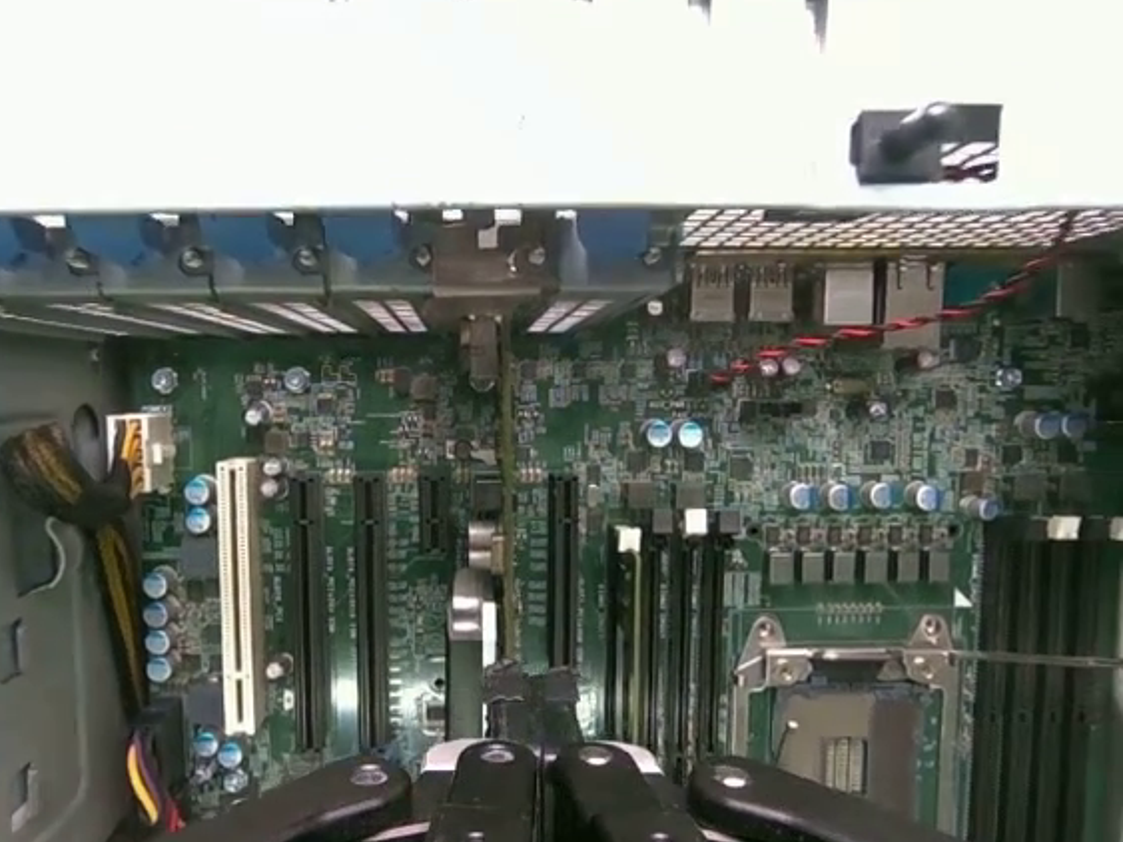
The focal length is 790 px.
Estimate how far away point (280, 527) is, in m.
0.250
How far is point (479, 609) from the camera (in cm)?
18.5
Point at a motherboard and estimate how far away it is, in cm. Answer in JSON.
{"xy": [731, 523], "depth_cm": 23.6}
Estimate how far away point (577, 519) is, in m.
0.248
